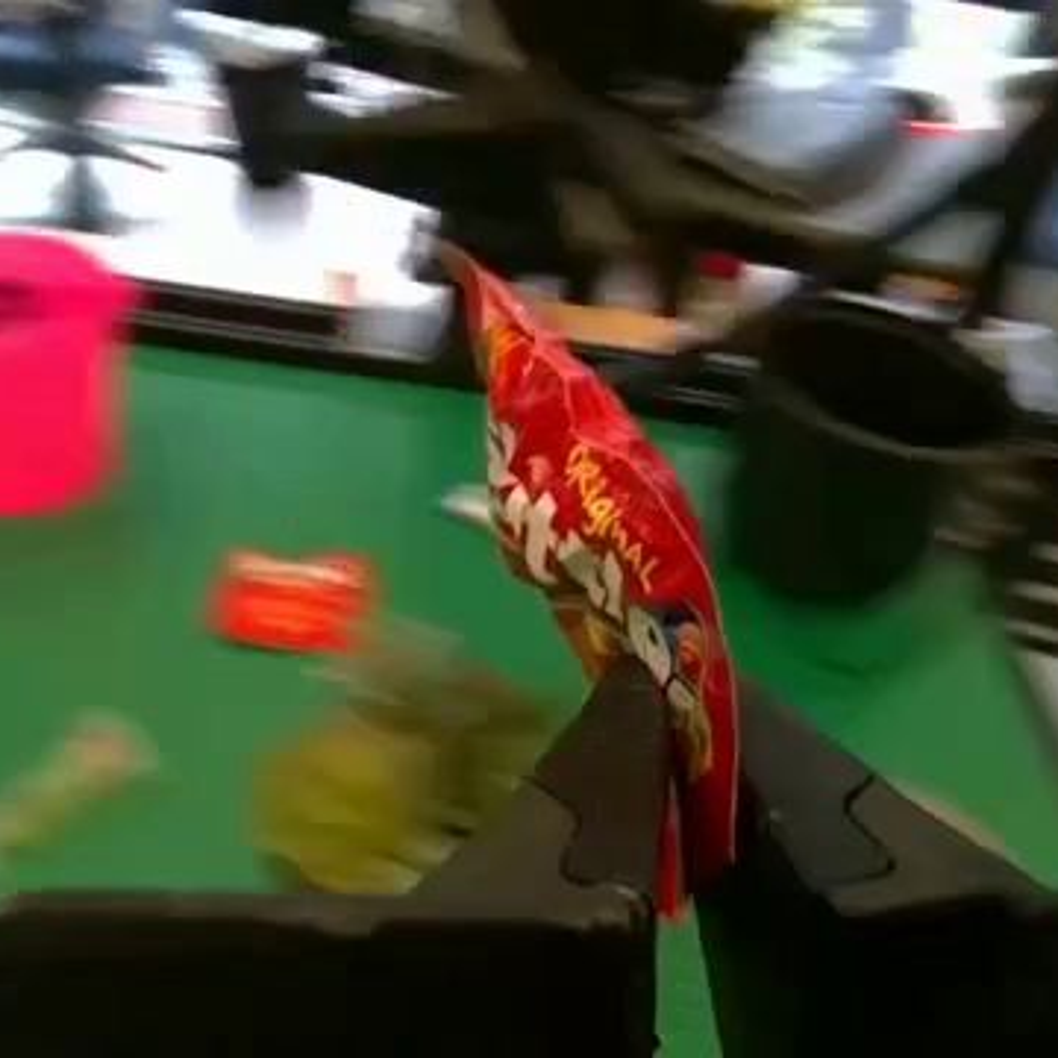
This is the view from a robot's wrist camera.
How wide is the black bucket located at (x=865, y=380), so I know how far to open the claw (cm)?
about 11.9 cm
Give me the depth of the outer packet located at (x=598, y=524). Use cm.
about 10.3 cm
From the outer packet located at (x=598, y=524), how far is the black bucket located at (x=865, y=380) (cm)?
about 58.0 cm
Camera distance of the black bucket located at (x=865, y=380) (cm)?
about 63.4 cm
